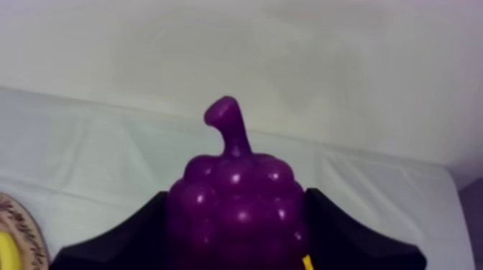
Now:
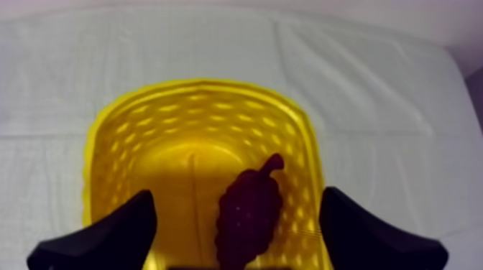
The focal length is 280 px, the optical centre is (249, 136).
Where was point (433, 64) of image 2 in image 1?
[433, 184]
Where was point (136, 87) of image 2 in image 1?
hidden
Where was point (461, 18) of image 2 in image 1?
[460, 144]
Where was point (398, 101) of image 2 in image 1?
[400, 217]
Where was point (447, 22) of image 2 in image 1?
[449, 148]
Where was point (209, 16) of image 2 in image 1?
[271, 144]
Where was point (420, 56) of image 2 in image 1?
[424, 178]
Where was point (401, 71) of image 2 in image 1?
[406, 192]
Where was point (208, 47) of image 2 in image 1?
hidden
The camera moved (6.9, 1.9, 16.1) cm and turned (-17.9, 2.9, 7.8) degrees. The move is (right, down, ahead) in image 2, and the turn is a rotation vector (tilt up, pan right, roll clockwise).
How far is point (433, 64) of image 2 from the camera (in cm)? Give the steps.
Same point in image 1: (433, 184)
Lens distortion: too large to triangulate
Estimated depth ≈ 51.2 cm
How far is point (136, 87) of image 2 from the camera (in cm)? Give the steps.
Same point in image 1: hidden, so can't triangulate
Estimated depth ≈ 33.3 cm
